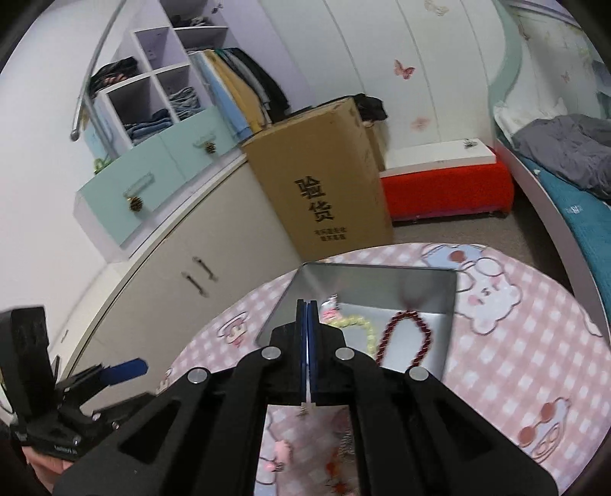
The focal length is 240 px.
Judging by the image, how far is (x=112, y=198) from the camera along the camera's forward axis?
0.546 metres

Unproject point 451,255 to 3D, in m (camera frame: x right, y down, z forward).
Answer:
(0.164, 0.008, 0.228)

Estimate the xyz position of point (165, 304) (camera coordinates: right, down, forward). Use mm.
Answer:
(-421, 169, 611)

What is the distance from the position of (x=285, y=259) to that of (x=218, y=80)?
94.7 centimetres

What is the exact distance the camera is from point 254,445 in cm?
4.2

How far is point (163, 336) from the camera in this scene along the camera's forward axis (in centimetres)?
58.8

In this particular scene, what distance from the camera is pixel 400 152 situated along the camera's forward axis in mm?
1268

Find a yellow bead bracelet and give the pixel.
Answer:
[360,322]

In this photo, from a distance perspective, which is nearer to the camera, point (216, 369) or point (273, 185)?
point (216, 369)

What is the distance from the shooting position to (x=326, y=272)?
21.7cm

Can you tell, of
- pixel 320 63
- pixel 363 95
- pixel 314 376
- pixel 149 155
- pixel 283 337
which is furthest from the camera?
pixel 320 63

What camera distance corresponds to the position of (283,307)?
0.669ft

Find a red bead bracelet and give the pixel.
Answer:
(405,336)

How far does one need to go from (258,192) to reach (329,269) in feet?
2.851

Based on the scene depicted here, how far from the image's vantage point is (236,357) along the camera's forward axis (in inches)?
10.00

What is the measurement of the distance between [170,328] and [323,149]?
791mm

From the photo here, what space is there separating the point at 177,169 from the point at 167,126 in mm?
197

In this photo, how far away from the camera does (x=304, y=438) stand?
154mm

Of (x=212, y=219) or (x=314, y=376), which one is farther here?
(x=212, y=219)

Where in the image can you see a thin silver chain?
(346, 445)

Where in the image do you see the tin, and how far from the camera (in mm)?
(382, 269), 180 mm
